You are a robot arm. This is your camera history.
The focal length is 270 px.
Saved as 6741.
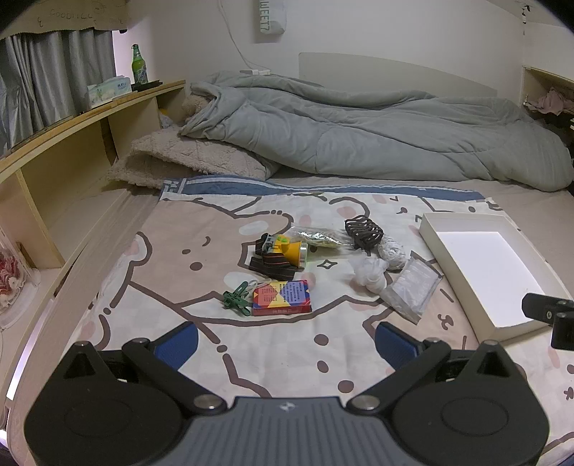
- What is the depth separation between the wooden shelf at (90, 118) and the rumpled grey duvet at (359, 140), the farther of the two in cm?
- Approximately 29.6 centimetres
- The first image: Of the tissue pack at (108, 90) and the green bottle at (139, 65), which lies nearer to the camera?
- The tissue pack
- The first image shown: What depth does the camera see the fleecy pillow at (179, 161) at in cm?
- Approximately 65.2 centimetres
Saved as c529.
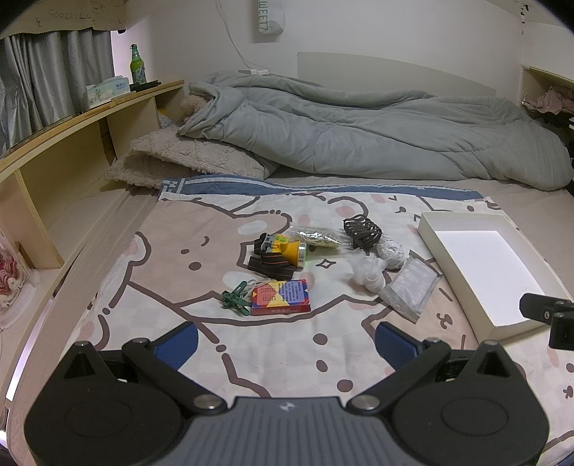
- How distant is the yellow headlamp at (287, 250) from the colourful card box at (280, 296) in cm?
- Approximately 9.7 centimetres
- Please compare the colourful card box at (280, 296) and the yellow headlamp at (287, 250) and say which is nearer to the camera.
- The colourful card box
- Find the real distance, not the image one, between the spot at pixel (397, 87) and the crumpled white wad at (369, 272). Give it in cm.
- Approximately 115.2 centimetres
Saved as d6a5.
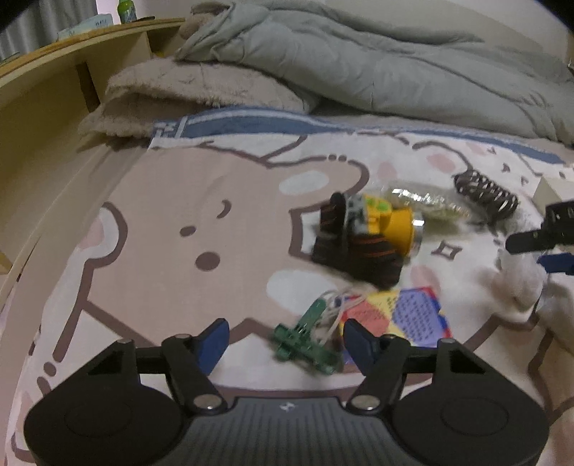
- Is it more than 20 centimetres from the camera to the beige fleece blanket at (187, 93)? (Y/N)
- Y
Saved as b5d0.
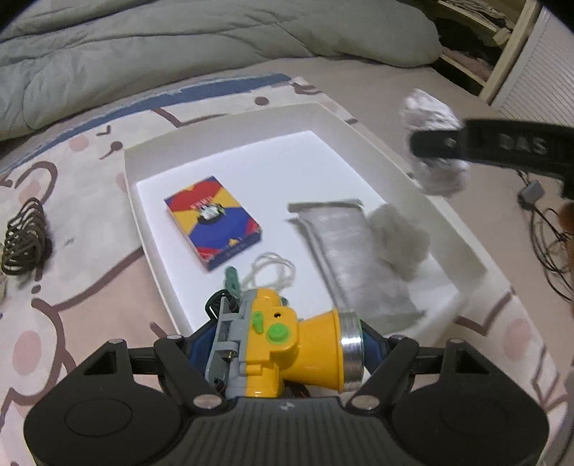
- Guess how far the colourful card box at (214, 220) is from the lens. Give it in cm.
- Approximately 23.6 centimetres
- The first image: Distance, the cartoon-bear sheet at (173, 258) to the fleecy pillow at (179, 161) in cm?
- Approximately 32.1 centimetres
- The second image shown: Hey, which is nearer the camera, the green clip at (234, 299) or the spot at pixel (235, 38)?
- The green clip at (234, 299)
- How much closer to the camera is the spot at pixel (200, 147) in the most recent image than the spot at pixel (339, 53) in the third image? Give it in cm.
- 13.6 centimetres
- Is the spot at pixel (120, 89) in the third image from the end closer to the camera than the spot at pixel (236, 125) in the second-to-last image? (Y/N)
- N
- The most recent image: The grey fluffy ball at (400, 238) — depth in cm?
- Approximately 25.5 centimetres
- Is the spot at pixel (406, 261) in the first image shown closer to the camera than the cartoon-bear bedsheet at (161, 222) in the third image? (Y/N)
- N
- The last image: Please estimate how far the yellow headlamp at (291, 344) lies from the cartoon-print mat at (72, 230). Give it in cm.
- Approximately 27.3 centimetres
